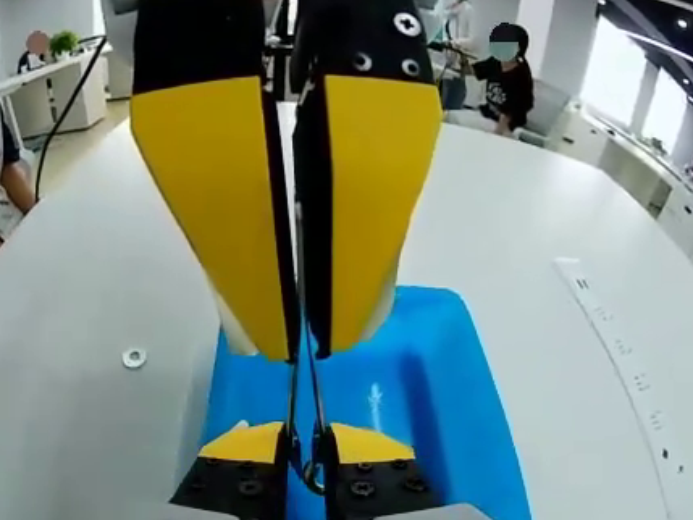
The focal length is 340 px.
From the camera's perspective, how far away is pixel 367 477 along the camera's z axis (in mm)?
73

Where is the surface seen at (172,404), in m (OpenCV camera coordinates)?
(-0.091, 0.077, 0.153)

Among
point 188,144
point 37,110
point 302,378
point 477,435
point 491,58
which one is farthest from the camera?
point 37,110

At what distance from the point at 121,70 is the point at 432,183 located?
403.8cm

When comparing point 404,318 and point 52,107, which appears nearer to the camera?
point 404,318

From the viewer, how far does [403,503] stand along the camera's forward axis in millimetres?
63

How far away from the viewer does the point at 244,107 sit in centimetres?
4.6

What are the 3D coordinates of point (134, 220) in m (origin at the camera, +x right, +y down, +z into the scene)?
(-0.190, -0.038, 0.266)

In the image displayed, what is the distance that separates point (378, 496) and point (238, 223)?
6.7 centimetres

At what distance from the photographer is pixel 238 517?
5.4 centimetres

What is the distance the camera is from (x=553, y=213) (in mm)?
420

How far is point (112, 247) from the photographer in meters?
0.234

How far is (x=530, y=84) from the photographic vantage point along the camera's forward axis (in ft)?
5.403

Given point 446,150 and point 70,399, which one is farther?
point 446,150

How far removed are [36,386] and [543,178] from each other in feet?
2.342

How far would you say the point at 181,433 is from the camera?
5.58 inches

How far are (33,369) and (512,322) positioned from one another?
344 mm
